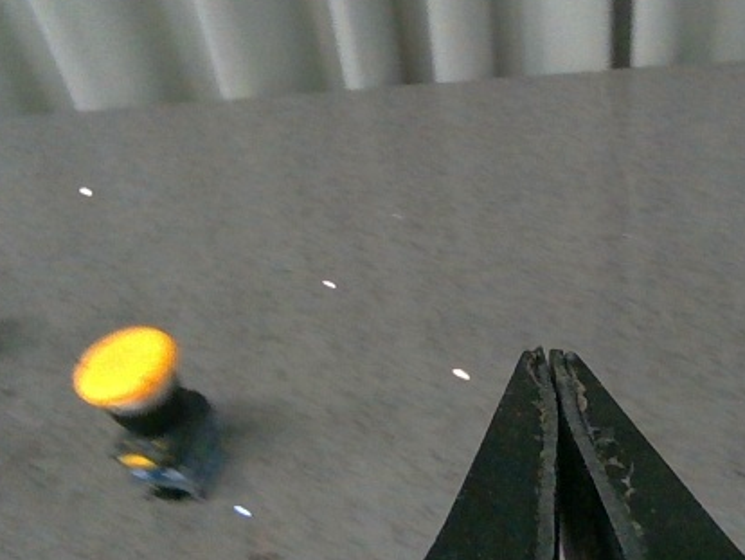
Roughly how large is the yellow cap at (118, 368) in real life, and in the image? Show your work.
Actual span ≈ 4.0 cm
Endpoints: (75, 372), (177, 364)
Span in the image = sqrt((177 - 75)^2 + (372 - 364)^2) = 102 px
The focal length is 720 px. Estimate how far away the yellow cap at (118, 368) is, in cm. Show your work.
Distance = focal length * actual span / span in the image = 720 * 4.0 / 102 = 28.2 cm
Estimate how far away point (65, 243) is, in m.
0.525
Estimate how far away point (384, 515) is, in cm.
31.1
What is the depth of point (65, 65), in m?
0.623
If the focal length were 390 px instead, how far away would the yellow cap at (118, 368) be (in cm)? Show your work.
Distance = focal length * actual span / span in the image = 390 * 4.0 / 102 = 15.3 cm
